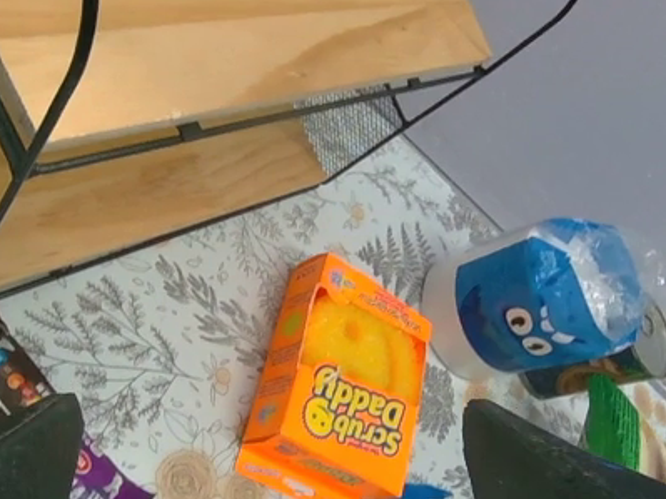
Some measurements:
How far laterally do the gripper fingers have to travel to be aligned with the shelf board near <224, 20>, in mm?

Just about 20mm to the left.

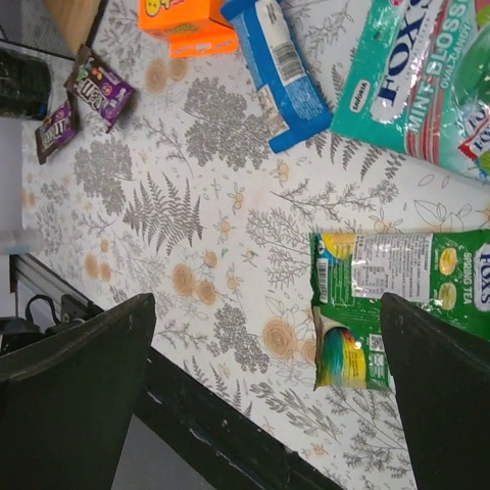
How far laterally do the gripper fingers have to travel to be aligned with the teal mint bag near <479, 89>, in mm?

Just about 126mm to the right.

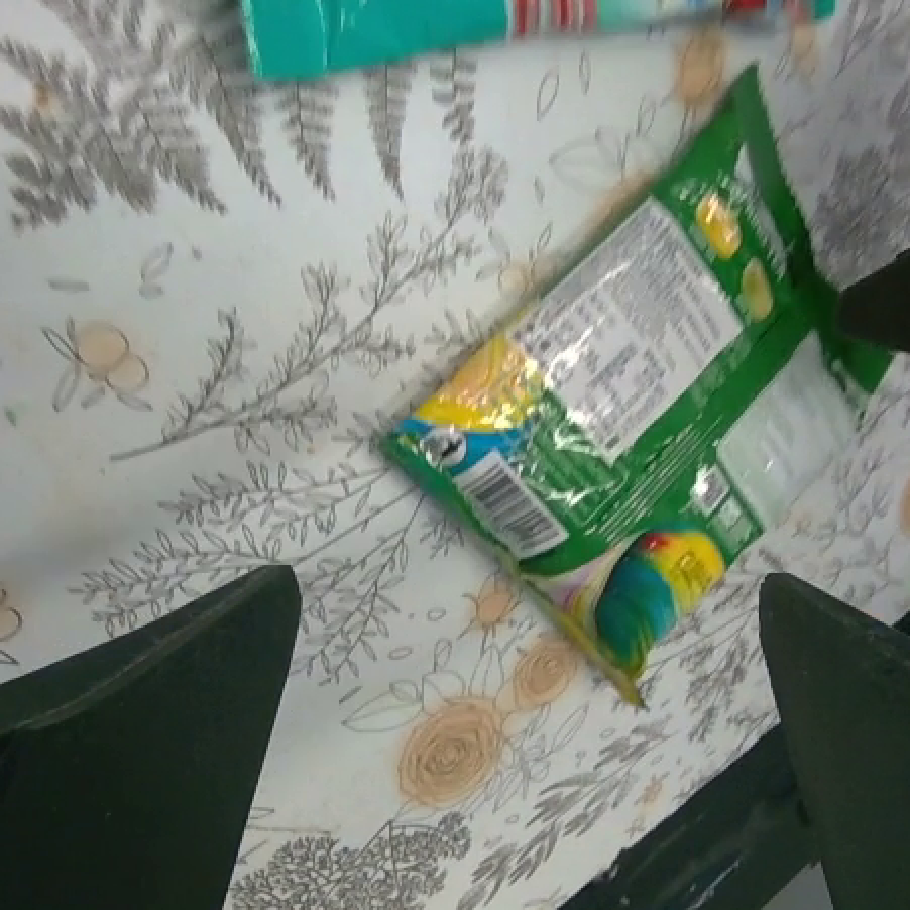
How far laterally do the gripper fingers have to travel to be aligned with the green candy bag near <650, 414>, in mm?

Just about 35mm to the right.

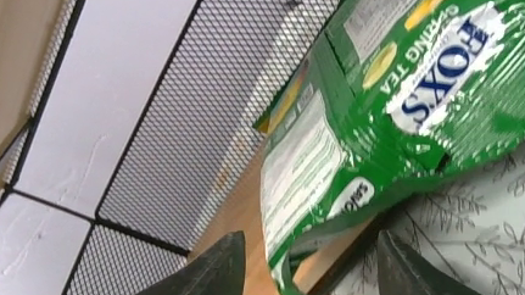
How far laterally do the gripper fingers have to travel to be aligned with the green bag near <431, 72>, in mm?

Just about 36mm to the right.

